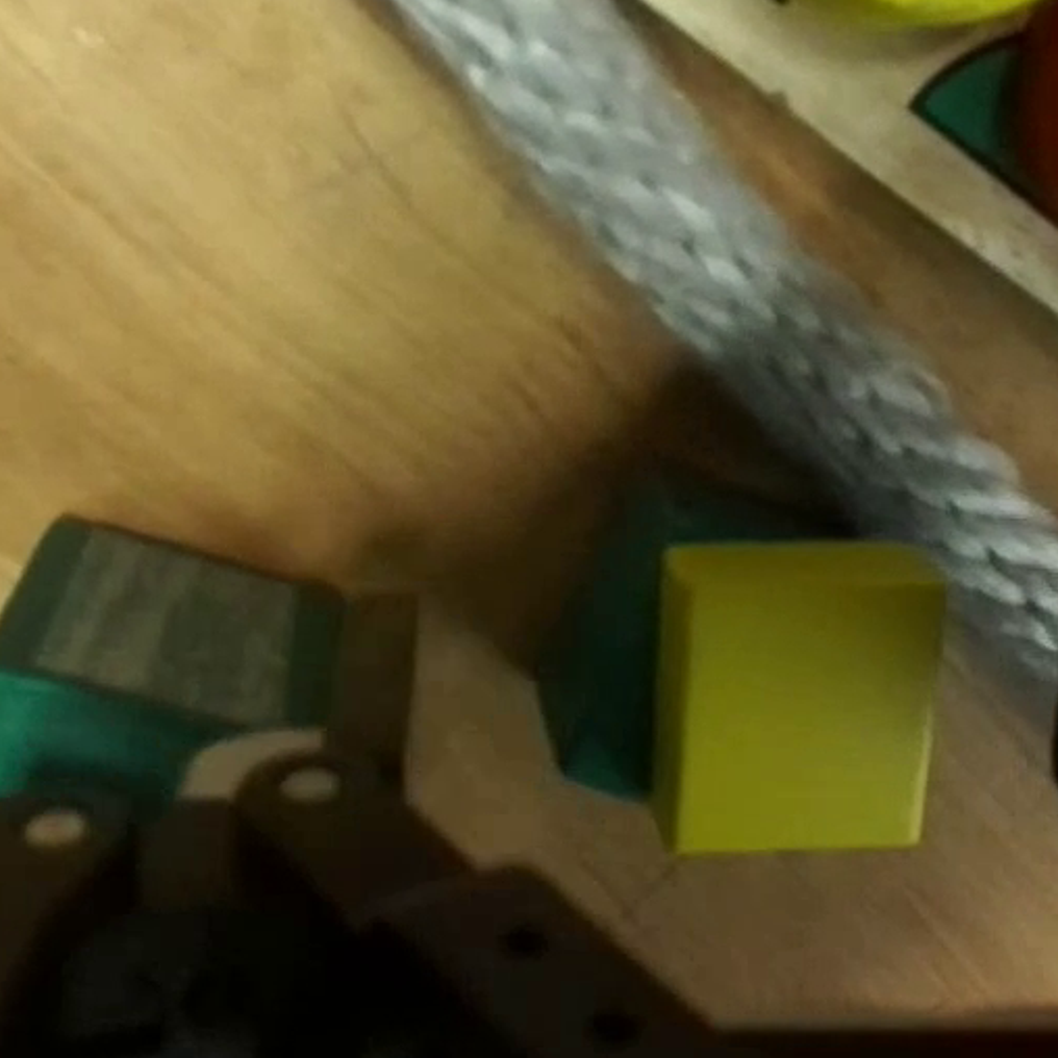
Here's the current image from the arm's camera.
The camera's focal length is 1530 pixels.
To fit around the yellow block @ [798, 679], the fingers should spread 2.8 cm.
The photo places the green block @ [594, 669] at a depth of 17.0 cm.
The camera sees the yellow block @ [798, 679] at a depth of 15.3 cm.
